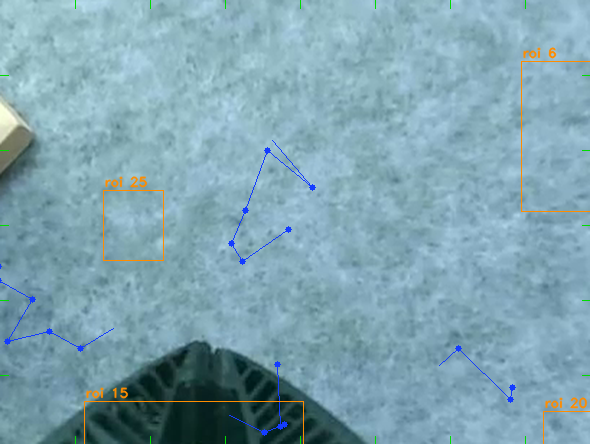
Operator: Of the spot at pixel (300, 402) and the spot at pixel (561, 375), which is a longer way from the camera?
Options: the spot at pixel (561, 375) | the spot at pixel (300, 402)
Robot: the spot at pixel (561, 375)
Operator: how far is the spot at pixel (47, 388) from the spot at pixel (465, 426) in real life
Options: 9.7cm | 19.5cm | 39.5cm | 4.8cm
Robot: 9.7cm
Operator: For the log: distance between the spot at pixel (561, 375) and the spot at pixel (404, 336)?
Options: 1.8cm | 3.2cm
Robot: 3.2cm
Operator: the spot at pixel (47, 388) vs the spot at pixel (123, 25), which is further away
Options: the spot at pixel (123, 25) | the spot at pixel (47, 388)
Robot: the spot at pixel (123, 25)
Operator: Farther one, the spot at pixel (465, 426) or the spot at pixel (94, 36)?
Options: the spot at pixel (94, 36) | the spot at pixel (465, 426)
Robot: the spot at pixel (94, 36)
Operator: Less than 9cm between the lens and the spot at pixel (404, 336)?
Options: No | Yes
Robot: No
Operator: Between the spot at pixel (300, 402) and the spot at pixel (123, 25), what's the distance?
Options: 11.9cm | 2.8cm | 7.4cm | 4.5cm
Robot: 11.9cm
